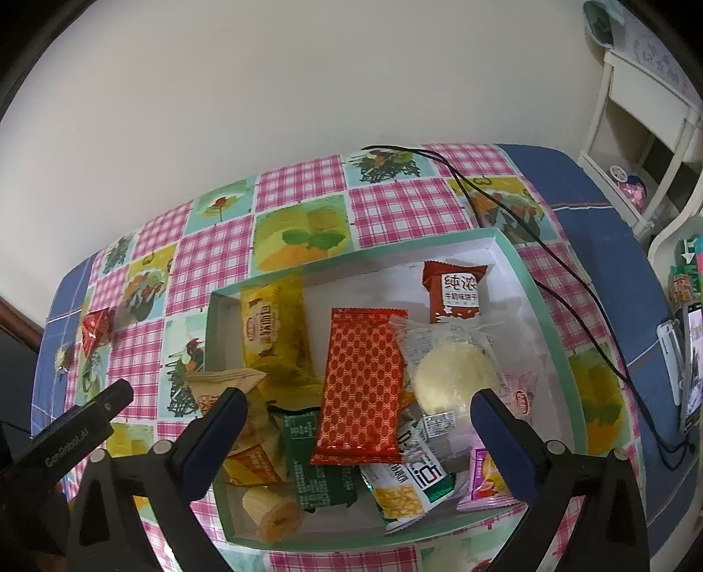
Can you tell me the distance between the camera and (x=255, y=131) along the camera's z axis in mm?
301

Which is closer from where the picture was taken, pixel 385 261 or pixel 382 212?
pixel 385 261

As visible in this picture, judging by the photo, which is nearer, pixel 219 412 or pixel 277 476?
pixel 219 412

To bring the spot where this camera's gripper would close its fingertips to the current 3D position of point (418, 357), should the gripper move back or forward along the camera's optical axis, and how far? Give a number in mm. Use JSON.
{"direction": "forward", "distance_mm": 45}

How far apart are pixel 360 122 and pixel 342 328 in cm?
30.1

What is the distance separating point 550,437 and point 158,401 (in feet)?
1.246

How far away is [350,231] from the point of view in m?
0.279

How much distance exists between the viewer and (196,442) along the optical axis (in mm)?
66

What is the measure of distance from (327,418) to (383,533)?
0.099 metres

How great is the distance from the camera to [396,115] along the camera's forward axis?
1.022ft

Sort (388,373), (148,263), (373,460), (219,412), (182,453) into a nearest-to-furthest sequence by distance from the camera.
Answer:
1. (182,453)
2. (219,412)
3. (373,460)
4. (388,373)
5. (148,263)

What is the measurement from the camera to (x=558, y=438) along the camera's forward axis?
15.8 cm

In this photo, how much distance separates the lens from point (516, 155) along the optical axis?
1.063 ft

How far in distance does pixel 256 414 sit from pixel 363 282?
0.148 metres

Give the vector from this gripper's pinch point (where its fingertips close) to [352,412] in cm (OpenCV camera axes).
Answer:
(-0.4, 3.0, 3.7)

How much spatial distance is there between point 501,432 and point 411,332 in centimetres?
11.4

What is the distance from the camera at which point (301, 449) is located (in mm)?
157

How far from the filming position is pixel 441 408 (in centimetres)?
14.3

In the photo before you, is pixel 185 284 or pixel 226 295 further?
pixel 185 284

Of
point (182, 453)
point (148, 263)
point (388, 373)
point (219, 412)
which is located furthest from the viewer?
point (148, 263)

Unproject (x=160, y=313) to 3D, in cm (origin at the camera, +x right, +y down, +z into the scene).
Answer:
(-24.3, 0.5, 27.1)

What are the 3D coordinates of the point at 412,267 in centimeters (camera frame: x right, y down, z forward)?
(5.3, -4.0, 24.9)

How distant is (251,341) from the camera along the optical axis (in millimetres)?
188

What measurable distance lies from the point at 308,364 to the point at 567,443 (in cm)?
23.0

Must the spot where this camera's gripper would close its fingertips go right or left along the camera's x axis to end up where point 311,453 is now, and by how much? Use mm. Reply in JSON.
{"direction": "left", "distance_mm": 30}

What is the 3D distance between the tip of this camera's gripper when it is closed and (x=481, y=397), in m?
0.059

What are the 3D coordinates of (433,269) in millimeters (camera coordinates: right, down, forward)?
(64, -34, 216)
